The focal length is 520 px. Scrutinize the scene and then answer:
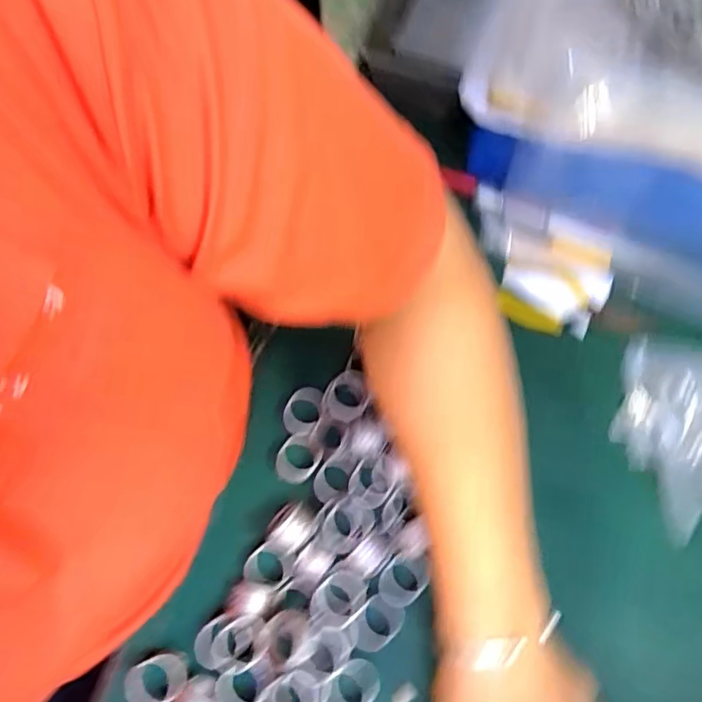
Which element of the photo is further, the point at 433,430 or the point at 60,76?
the point at 433,430

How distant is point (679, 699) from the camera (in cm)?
33.9

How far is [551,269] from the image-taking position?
407 mm

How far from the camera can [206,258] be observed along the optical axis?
0.181m

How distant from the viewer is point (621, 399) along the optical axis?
1.259 ft

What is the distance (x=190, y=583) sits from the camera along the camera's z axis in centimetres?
35.3

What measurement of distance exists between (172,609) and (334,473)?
0.454ft

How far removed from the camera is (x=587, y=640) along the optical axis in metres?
0.362

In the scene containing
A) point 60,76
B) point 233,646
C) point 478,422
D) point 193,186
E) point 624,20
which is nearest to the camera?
point 60,76

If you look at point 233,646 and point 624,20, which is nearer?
point 233,646

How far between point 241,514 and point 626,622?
0.904ft

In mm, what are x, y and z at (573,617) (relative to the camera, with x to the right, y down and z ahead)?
(157, 188, 369)

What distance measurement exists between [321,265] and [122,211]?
0.251 ft

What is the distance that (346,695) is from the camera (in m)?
0.320

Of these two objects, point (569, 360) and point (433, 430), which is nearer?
point (433, 430)

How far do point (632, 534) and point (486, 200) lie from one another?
0.271 meters

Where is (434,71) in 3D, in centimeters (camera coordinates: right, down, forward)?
(6.3, -21.0, 39.3)

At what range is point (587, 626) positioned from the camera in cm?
36.5

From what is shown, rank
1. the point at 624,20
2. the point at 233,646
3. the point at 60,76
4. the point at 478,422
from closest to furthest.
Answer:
the point at 60,76, the point at 478,422, the point at 233,646, the point at 624,20

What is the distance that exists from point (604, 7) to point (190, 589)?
513 mm

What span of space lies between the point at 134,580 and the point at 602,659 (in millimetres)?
309

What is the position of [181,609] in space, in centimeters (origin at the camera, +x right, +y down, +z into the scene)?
(-11.2, 17.1, 34.5)

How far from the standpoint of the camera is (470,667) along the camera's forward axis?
0.247 m
